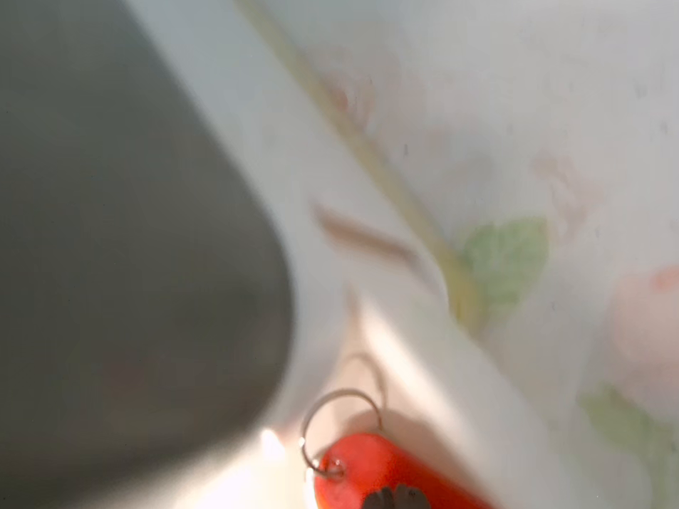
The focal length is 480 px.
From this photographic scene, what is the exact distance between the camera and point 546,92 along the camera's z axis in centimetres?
17.1

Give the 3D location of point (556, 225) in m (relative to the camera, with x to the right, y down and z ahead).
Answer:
(0.079, -0.010, 0.167)

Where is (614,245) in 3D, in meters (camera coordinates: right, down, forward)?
(0.096, -0.003, 0.159)

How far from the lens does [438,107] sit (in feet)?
0.610

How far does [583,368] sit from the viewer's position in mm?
161

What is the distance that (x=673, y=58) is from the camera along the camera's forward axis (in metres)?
0.155

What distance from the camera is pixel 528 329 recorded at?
16.9 cm

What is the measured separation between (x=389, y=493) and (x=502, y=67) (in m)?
0.148

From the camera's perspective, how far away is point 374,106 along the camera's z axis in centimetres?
19.6

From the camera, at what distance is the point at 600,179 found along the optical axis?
0.162 m

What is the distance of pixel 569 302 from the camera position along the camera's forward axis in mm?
164

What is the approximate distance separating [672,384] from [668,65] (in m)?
0.102

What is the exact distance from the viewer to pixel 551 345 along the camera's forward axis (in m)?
0.166

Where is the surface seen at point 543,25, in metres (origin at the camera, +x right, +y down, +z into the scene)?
(0.078, -0.081, 0.173)

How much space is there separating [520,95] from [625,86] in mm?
36

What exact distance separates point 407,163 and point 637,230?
8.6 centimetres

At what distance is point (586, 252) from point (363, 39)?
0.120m
